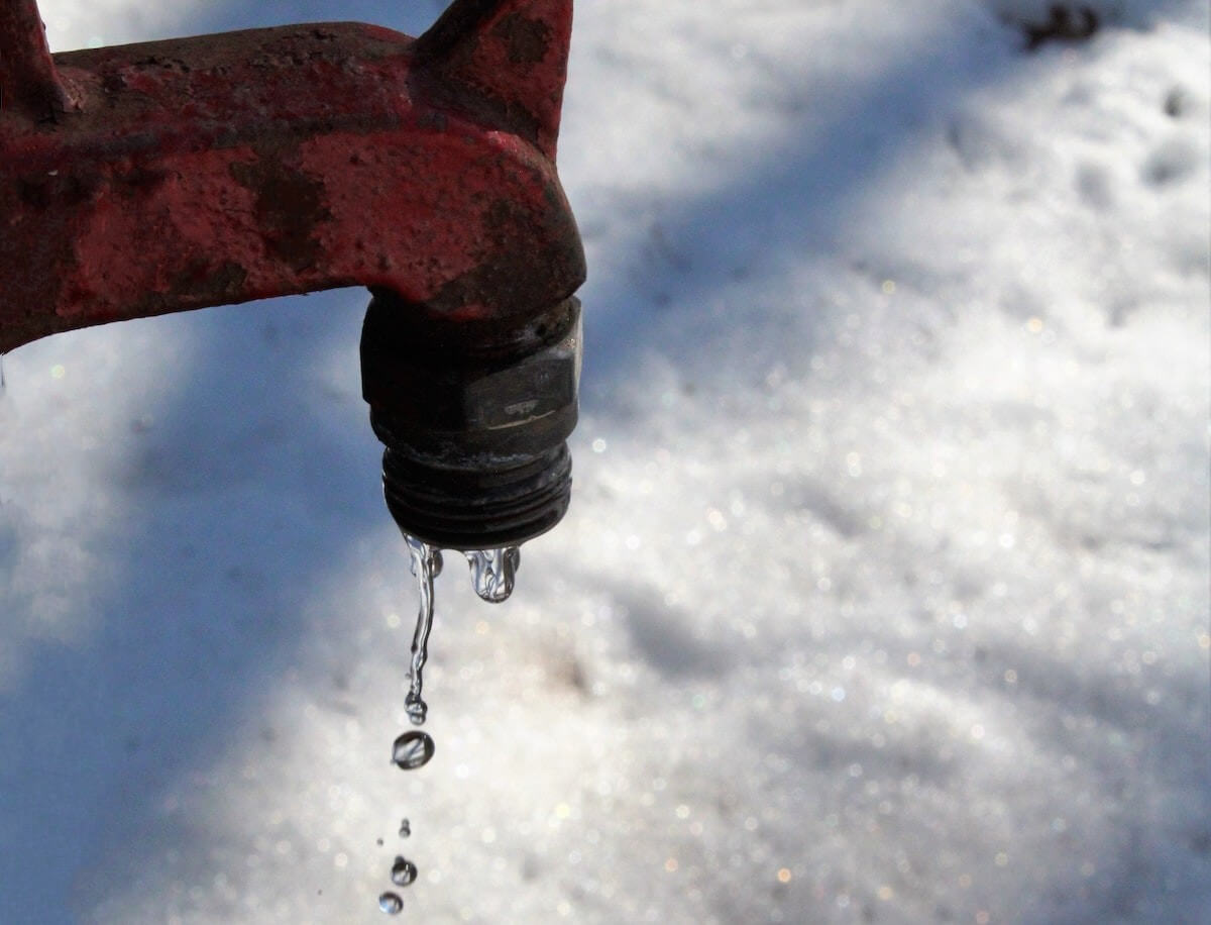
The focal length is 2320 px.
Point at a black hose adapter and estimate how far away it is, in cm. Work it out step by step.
Position in the image: (472, 421)
Edges: (448, 321), (502, 547)
Span in the image = sqrt((502 - 448)^2 + (547 - 321)^2) = 232 px
Real span ≈ 3.4 cm
Distance from the camera = focal length * real span / span in the image = 2320 * 3.4 / 232 = 34.0 cm
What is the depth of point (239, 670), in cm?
45.6
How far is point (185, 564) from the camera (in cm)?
46.8
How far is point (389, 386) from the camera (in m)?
0.339
